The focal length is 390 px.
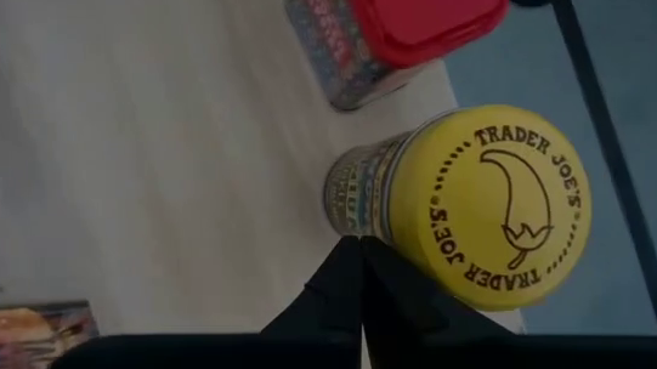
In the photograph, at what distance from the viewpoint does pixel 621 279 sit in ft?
4.143

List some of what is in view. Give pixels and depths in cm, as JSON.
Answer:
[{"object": "yellow-lidded jar", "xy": [465, 210], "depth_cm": 9.4}, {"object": "yellow lid", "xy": [441, 251], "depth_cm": 9.4}]

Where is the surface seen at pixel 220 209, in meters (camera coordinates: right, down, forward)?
(-0.051, 0.012, 0.183)

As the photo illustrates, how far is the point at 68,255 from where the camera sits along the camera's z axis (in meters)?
0.301

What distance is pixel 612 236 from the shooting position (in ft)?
4.129

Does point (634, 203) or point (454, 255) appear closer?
point (454, 255)

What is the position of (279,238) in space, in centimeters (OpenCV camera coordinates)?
(-2.3, 2.6, 18.7)

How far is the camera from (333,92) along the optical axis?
177mm

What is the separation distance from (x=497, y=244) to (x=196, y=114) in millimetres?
142

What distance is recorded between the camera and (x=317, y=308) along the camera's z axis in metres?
0.065

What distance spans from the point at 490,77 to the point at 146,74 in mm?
1186

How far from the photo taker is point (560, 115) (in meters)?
1.228

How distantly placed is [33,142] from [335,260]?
6.30 inches

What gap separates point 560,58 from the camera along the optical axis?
123.0cm

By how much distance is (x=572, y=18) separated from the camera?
1.241 metres

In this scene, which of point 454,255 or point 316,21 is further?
point 316,21

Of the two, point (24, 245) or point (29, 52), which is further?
point (24, 245)

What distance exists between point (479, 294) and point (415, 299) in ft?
0.107
